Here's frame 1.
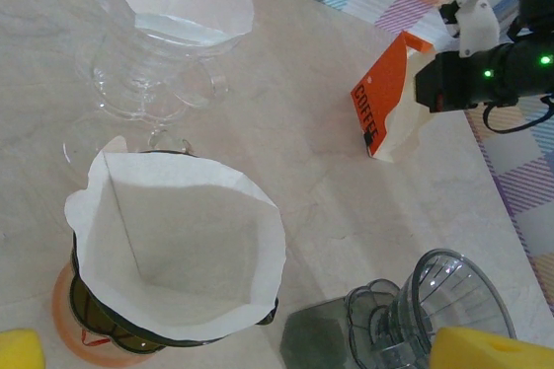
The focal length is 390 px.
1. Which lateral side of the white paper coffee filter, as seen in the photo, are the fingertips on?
Right
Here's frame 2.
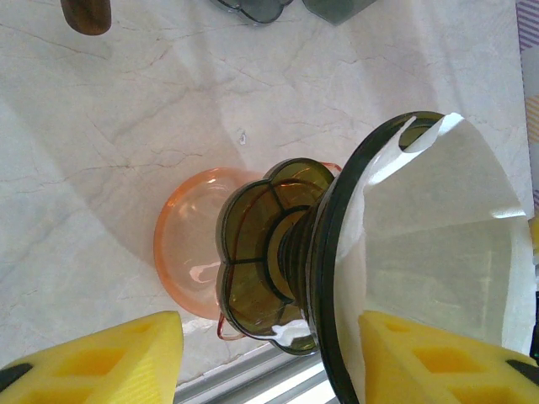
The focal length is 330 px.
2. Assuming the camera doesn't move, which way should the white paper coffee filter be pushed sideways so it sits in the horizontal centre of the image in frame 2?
Left
